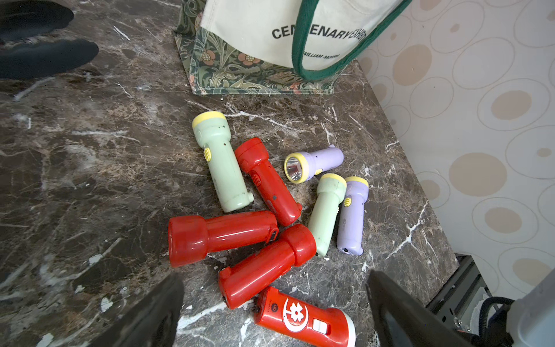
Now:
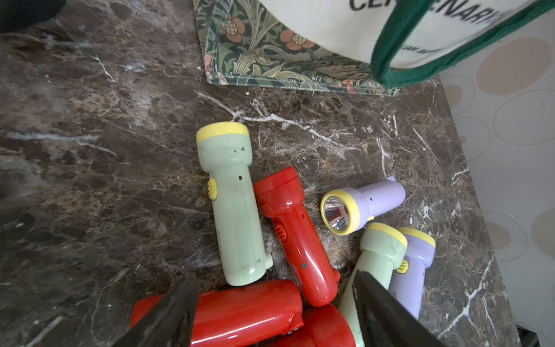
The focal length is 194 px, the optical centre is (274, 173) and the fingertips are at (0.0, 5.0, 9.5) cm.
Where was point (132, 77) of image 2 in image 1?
[142, 93]
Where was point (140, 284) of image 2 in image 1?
[167, 219]
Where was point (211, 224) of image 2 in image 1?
[208, 182]
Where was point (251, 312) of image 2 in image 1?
[242, 224]
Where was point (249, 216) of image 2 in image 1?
[233, 168]
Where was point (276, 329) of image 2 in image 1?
[260, 235]
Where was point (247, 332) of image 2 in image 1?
[241, 236]
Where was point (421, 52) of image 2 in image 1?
[326, 58]
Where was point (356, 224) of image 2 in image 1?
[307, 172]
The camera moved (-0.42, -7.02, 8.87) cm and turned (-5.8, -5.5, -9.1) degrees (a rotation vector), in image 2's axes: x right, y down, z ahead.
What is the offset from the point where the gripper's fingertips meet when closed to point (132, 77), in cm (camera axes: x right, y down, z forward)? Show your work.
Same point in image 1: (142, 93)
Lens distortion: small
Corrected for the turn = (142, 93) rotated by (5.8, 5.5, 9.1) degrees = (177, 56)
Disparity in x = 177 - 132 = 45 px
Pixels from centre = 177 - 274 = -97 px
Depth = (focal length * move right - pixels from centre * move ahead) / disparity = (194 * (-0.42) - (-97) * 8.87) / 45 = (-81.48 - (-860.39)) / 45 = 778.91 / 45 = 17.3 cm
Right of the camera: about -12.7 cm
Down from the camera: about -8.1 cm
Offset = (right, down, depth) - fingertips = (-12.7, -8.1, 17.3) - (0.0, 5.0, 9.5) = (-12.7, -13.1, 7.8) cm
Between the fingers? no
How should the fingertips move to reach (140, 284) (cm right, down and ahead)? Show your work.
Same point in image 1: (167, 219)
Lens distortion: small
Corrected for the turn = (167, 219) rotated by (5.8, 5.5, 9.1) degrees = (187, 182)
Disparity in y = 182 - 284 = -102 px
Pixels from centre = 182 - 173 = 9 px
Depth = (focal length * move down - pixels from centre * move ahead) / disparity = (194 * (-7.02) - 9 * 8.87) / (-102) = (-1361.88 - 79.83) / (-102) = -1441.71 / (-102) = 14.1 cm
Right of the camera: about -9.7 cm
Down from the camera: about 7.5 cm
Offset = (right, down, depth) - fingertips = (-9.7, 7.5, 14.1) - (0.0, 5.0, 9.5) = (-9.7, 2.5, 4.6) cm
Between the fingers? no
